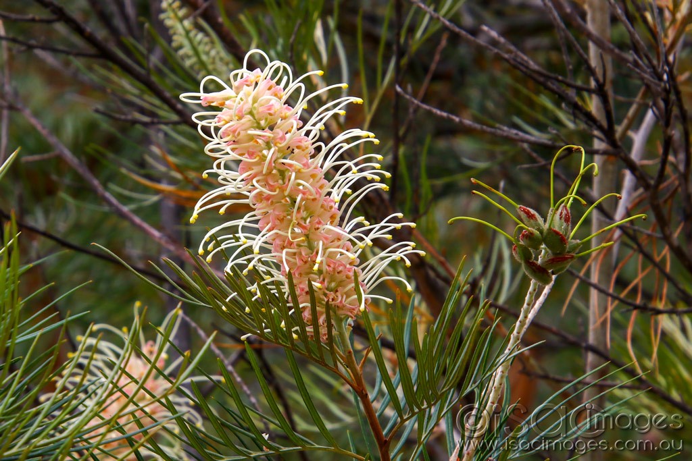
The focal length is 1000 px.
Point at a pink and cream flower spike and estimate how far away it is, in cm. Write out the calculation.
Pixel: (292, 189)
Edge pixels: (232, 73), (357, 313)
Apparent span = sqrt((357 - 232)^2 + (313 - 73)^2) = 271 px
Real span ≈ 12.5 cm
Depth = focal length * real span / apparent span = 1000 * 12.5 / 271 = 46.1 cm
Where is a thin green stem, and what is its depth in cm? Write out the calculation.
Pixel: (483, 223)
Edge pixels: (452, 218), (515, 240)
Apparent span = sqrt((515 - 452)^2 + (240 - 218)^2) = 67 px
Real span ≈ 3.0 cm
Depth = focal length * real span / apparent span = 1000 * 3.0 / 67 = 44.8 cm
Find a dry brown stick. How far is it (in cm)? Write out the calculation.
Pixel: (99, 185)
Edge pixels: (5, 96), (192, 260)
Apparent span = sqrt((192 - 5)^2 + (260 - 96)^2) = 249 px
Real span ≈ 20.2 cm
Depth = focal length * real span / apparent span = 1000 * 20.2 / 249 = 81.1 cm
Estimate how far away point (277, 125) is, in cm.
45.7
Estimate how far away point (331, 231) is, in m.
0.466
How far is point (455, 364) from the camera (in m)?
0.448
